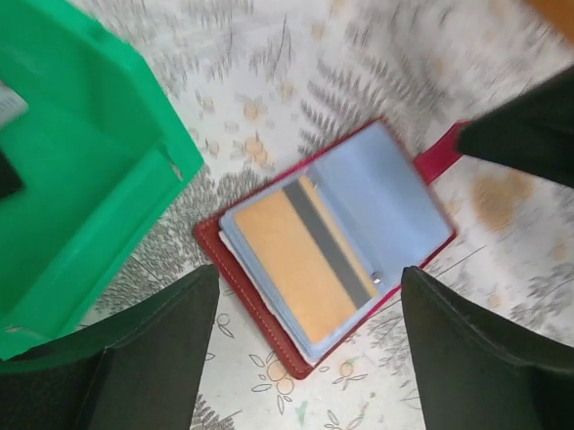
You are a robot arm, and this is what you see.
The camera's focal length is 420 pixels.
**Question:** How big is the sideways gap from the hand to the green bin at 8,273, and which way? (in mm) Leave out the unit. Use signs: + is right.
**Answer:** -141

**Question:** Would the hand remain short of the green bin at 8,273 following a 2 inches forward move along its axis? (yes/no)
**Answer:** no

